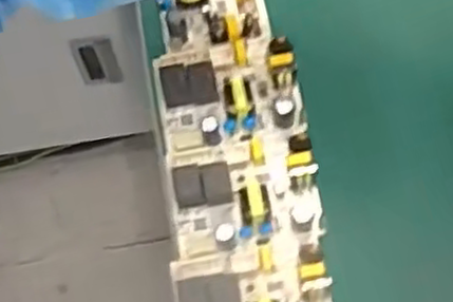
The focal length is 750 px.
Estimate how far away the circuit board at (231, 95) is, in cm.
42.3
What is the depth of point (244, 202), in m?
0.391
